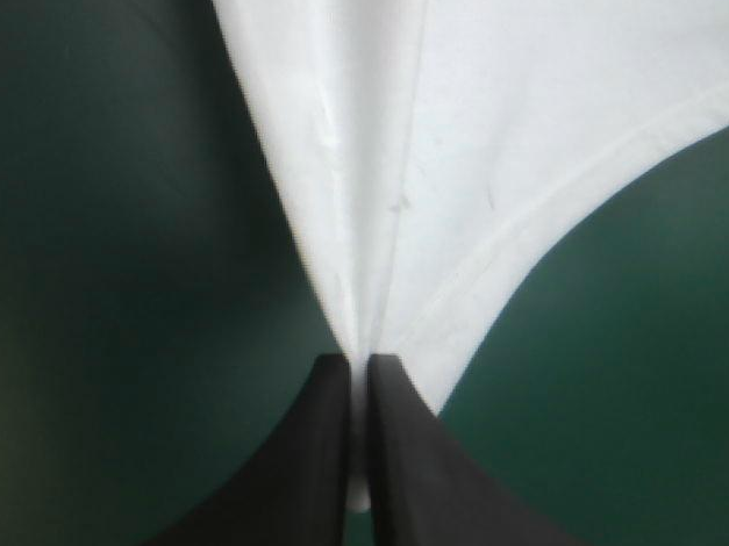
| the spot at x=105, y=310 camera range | 25.2 cm |
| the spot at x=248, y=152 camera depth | 26.3 cm |
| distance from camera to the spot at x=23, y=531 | 25.1 cm |
